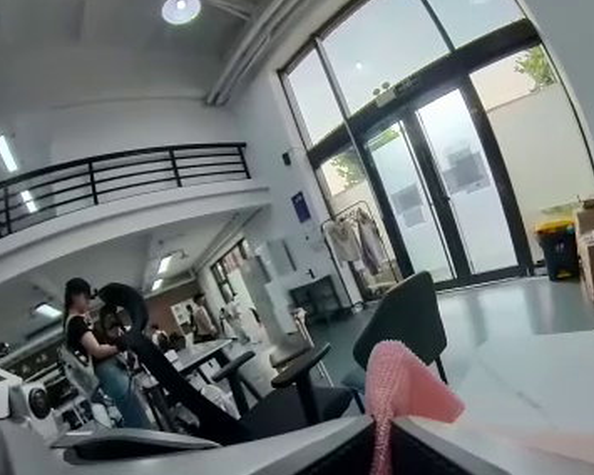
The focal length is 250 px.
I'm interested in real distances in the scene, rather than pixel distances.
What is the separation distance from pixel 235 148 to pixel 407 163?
3.234 m

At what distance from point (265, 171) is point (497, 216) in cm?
371.8

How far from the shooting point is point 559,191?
5.364 ft

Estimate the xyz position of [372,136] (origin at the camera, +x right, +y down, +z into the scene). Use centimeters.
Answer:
(91.6, -136.8, 326.9)

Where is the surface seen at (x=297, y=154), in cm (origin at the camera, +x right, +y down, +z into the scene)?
(-3.2, -126.8, 405.3)

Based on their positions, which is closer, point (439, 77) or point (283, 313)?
point (439, 77)

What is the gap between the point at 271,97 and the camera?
4.221 m

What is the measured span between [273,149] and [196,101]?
195.0cm

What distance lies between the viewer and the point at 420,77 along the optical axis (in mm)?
2563

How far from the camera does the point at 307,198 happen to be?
13.114ft

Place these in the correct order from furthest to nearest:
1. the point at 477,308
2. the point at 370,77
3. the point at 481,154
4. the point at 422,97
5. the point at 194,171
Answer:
the point at 194,171, the point at 370,77, the point at 422,97, the point at 481,154, the point at 477,308

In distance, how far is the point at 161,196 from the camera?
147.93 inches

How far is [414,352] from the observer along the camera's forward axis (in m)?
0.780

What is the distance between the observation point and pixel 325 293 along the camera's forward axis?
403.2 centimetres

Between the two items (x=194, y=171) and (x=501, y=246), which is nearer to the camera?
(x=501, y=246)

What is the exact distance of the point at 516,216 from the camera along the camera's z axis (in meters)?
2.003

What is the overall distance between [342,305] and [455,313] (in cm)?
200.7
